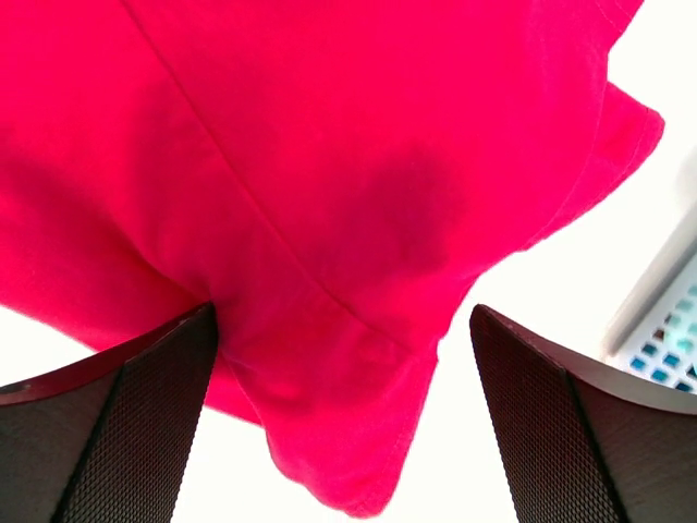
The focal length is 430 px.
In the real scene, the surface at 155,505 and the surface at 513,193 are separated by one hundred forty-three millimetres, point to point.
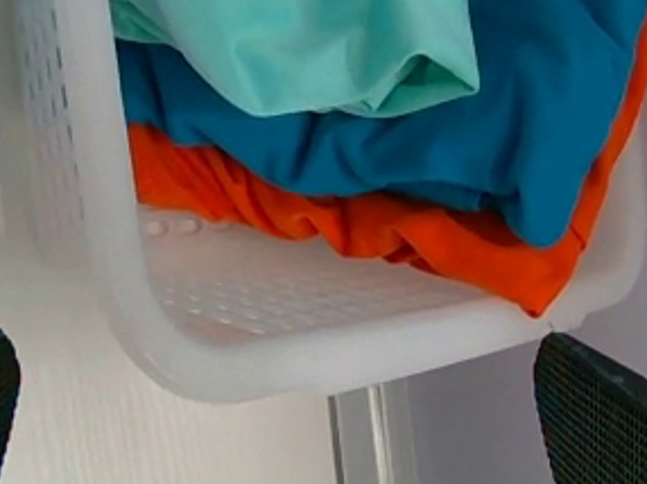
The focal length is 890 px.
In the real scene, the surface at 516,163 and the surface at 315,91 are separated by sixty-seven millimetres, point to point.
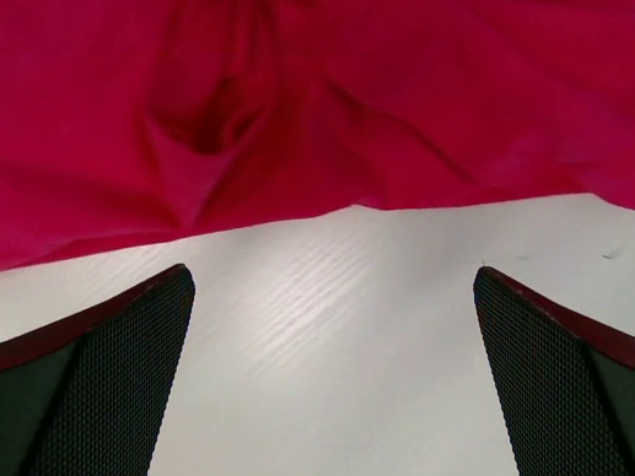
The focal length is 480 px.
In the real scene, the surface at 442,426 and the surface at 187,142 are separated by two hundred thirty-eight millimetres, point to point.
